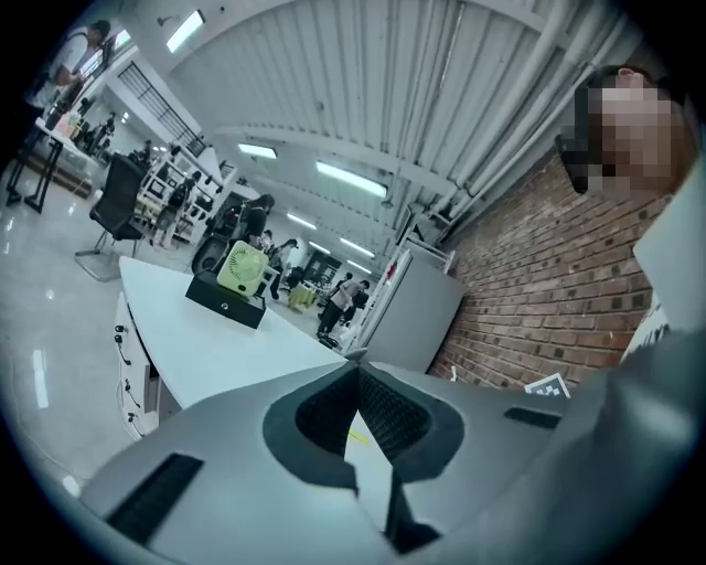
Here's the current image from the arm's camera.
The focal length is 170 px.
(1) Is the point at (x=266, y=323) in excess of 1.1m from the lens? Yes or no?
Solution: no
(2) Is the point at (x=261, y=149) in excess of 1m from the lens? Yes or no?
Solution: yes
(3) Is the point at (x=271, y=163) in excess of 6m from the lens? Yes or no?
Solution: no
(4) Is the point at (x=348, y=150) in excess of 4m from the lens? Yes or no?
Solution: no
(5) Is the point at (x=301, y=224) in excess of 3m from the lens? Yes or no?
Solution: yes
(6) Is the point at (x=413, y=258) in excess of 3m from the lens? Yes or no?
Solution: no
